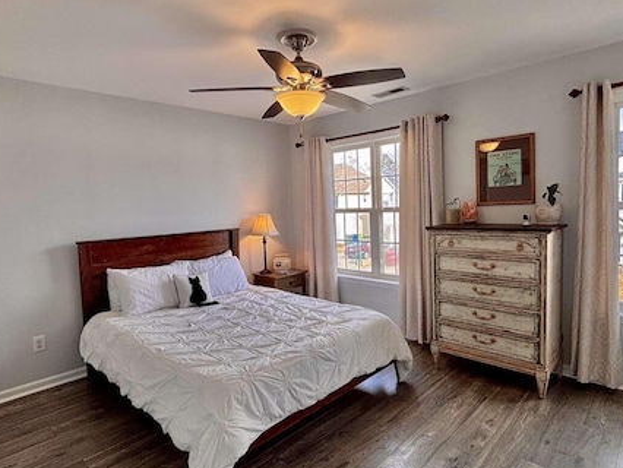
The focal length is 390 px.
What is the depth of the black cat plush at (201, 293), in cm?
345.3
